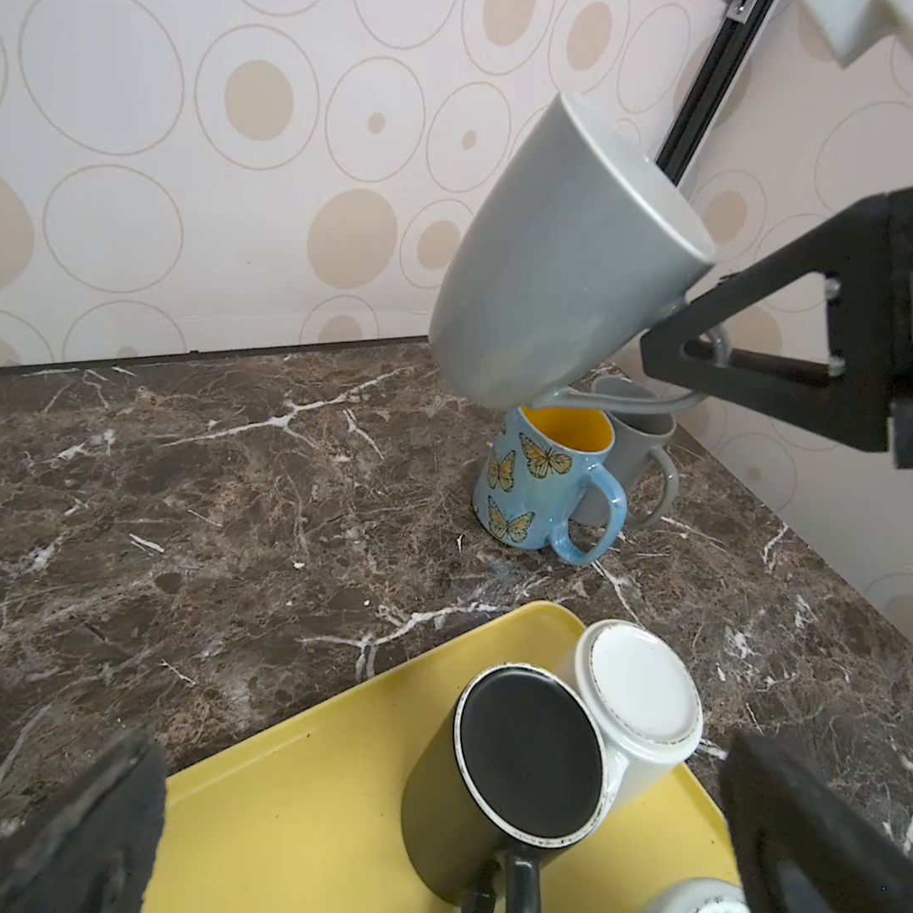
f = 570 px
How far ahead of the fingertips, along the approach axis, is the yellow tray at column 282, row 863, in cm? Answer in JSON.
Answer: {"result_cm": 10.9}
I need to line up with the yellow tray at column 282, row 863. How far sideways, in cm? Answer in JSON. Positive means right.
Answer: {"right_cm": -8.2}
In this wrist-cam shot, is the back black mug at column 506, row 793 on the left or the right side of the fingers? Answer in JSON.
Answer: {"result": "right"}
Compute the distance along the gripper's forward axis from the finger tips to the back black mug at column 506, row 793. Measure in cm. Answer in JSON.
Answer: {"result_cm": 9.9}
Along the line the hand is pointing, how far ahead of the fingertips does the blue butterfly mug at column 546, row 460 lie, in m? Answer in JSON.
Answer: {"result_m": 0.319}
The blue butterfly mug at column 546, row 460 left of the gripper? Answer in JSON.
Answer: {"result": false}
